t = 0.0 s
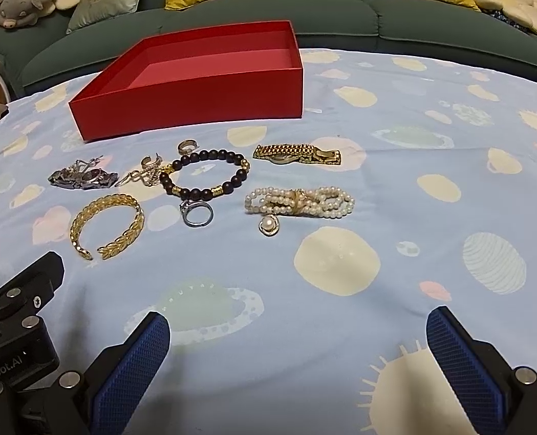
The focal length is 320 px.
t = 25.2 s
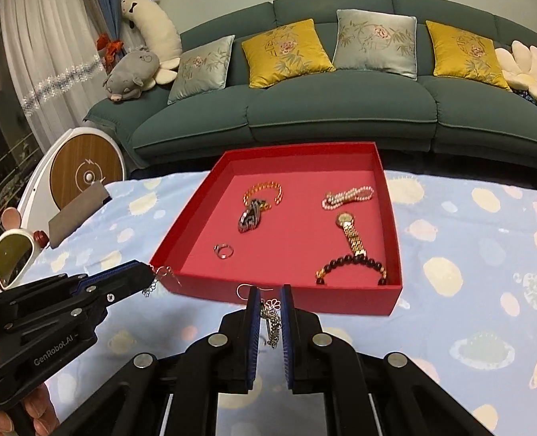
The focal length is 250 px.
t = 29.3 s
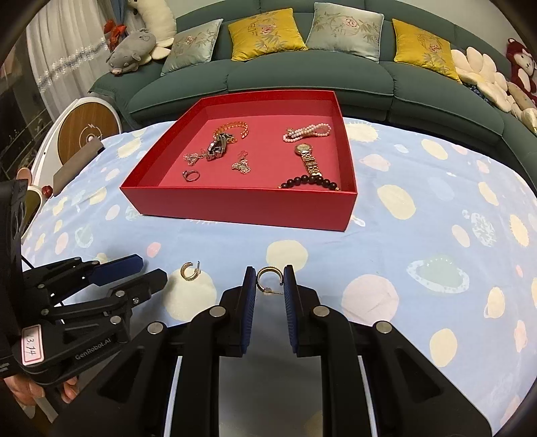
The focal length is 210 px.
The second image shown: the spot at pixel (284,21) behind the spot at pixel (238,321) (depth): 40 inches.
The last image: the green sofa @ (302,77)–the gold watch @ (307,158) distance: 25 inches.
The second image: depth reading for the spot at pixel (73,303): 4 inches.
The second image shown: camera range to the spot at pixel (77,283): 5 inches.
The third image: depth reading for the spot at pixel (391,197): 8 inches.
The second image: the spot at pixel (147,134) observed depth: 43 inches.
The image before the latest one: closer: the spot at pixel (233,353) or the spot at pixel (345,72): The spot at pixel (233,353).
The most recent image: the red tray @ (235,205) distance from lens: 7 inches.
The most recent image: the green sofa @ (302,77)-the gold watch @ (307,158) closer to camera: The gold watch.
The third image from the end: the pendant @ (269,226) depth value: 8 inches.
